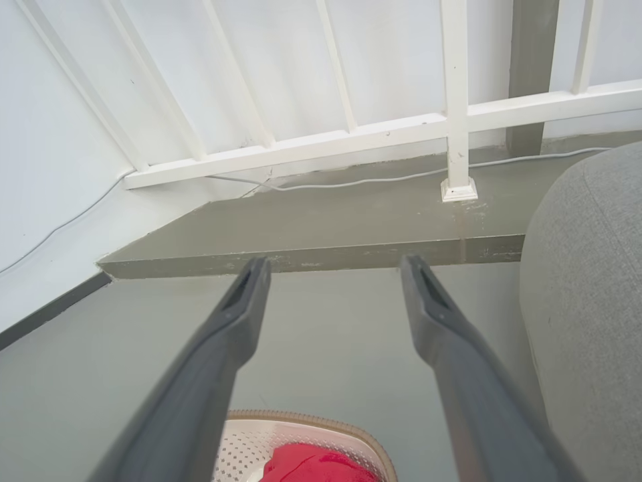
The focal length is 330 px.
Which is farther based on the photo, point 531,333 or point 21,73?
point 21,73

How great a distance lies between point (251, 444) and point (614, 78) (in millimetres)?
976

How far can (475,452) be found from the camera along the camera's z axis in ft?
0.19

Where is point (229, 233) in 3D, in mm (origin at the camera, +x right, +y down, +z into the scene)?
(-241, -20, 865)

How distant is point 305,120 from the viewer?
923mm

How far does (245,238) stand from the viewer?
2.722 feet

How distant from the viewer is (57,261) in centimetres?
89.9

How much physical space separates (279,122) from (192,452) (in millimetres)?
963

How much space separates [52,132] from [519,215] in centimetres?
104.5

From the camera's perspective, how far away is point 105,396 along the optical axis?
67.8cm

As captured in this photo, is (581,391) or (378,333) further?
(378,333)

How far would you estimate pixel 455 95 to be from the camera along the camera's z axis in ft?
1.87

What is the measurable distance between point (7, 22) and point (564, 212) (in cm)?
102.3

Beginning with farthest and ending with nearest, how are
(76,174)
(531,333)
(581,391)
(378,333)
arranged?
(76,174)
(378,333)
(531,333)
(581,391)

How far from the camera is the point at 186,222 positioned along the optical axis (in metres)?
0.98

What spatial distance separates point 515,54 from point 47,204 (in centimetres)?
115.4

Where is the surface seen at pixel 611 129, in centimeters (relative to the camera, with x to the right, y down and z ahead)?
(66.4, -25.5, 72.0)

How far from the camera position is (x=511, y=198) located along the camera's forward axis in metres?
0.66

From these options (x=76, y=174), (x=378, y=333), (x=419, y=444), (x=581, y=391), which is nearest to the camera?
(x=581, y=391)

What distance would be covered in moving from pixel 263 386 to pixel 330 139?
497mm

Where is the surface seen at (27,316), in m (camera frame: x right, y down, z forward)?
(-0.840, 0.218, 0.916)

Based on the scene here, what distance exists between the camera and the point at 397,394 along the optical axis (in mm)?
512

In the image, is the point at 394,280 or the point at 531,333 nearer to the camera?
the point at 531,333
